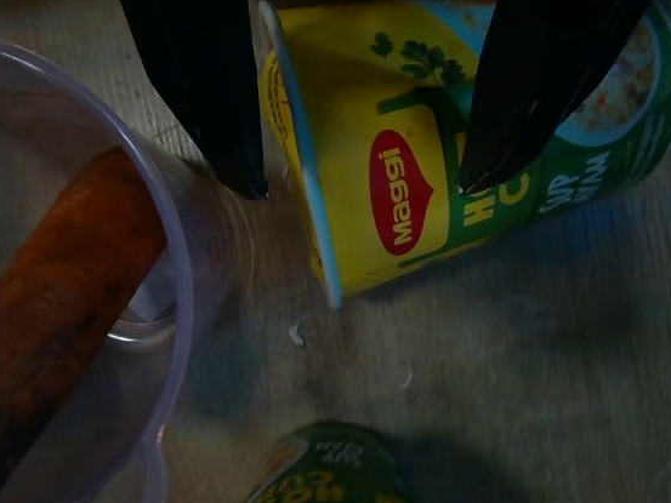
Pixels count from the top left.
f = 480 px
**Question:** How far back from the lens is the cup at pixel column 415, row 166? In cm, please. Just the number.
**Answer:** 12.5

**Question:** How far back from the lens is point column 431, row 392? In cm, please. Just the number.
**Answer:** 21.2

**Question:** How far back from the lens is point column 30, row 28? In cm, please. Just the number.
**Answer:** 18.9

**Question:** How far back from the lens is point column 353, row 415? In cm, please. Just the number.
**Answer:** 21.3

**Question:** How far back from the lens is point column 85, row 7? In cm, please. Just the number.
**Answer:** 18.8

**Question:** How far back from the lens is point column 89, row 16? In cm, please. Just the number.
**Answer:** 18.8

